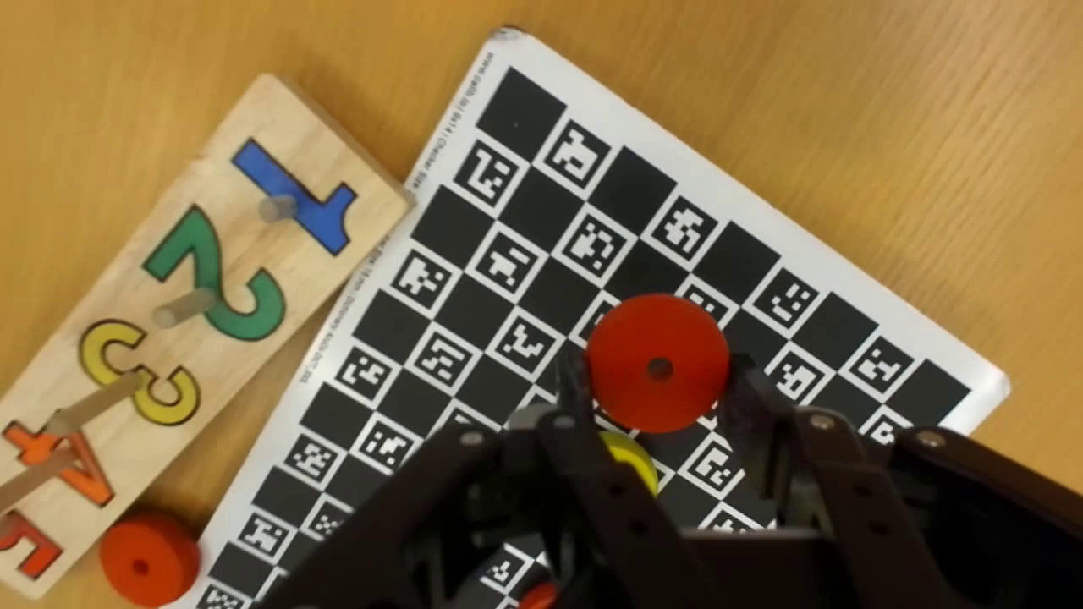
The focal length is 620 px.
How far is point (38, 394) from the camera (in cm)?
20.4
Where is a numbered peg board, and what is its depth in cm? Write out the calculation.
Pixel: (135, 287)
Endpoints: (91, 288), (226, 406)
Size in the image = sqrt((226 - 91)^2 + (406 - 288)^2) = 179 px
Actual size ≈ 5.3 cm
Depth = focal length * actual size / size in the image = 620 * 5.3 / 179 = 18.4 cm
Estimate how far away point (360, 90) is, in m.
0.186
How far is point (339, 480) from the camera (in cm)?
22.4
